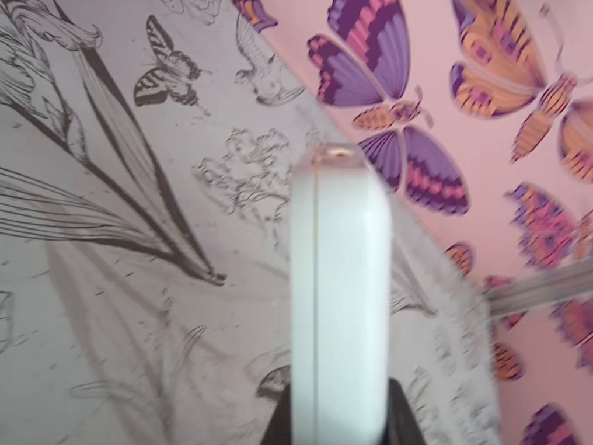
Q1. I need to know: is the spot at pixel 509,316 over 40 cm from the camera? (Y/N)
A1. Y.

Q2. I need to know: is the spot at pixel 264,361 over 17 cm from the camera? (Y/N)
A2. Y.

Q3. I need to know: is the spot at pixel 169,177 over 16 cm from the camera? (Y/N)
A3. Y.

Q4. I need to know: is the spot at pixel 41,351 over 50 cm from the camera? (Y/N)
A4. N.

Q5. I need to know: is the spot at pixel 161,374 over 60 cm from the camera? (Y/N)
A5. N.

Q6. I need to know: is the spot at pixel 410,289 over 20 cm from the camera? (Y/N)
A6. Y.

